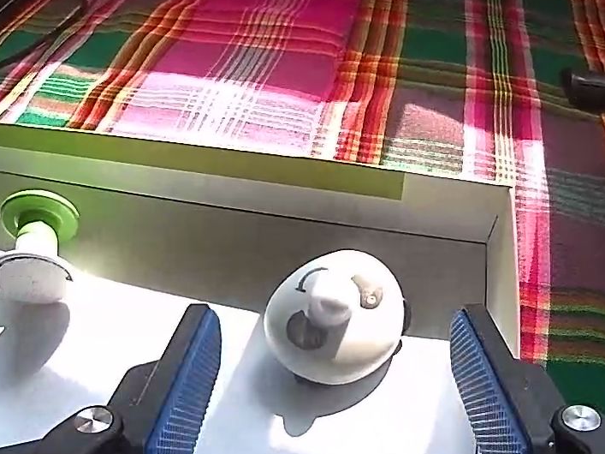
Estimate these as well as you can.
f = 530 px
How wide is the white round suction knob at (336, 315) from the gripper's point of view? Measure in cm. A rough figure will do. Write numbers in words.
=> five centimetres
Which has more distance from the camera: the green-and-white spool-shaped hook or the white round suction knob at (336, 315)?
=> the green-and-white spool-shaped hook
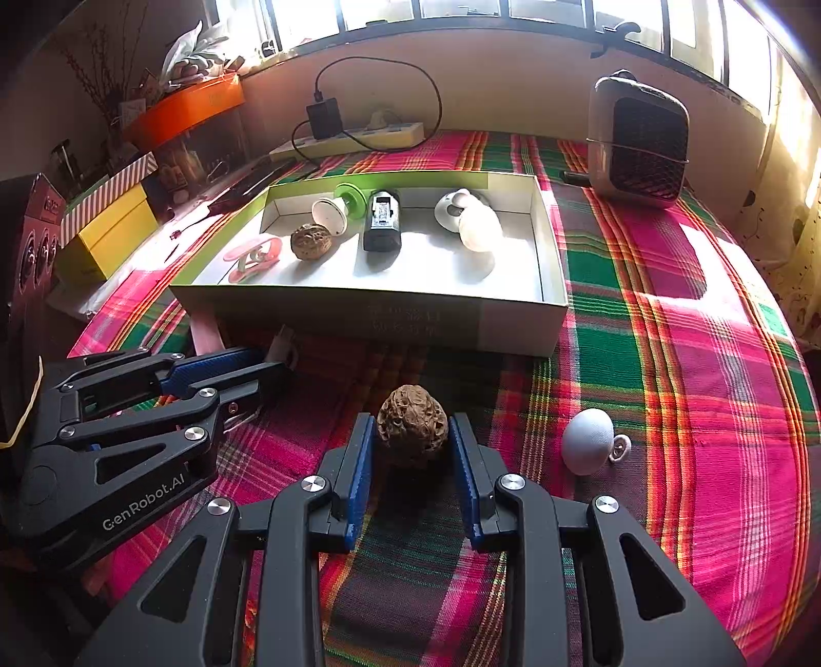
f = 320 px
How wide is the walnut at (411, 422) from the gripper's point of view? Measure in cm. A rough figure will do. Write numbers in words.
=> three centimetres
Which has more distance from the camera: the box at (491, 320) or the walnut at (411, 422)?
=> the box
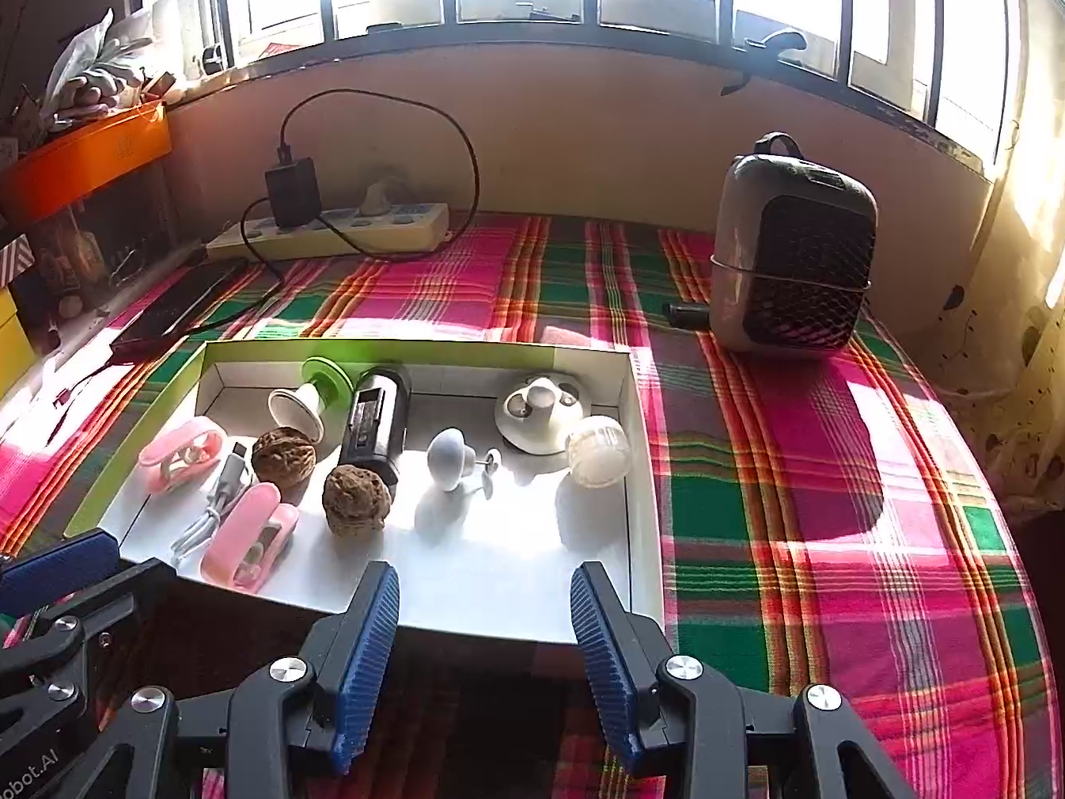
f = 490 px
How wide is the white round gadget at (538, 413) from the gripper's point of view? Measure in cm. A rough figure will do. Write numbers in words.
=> four centimetres
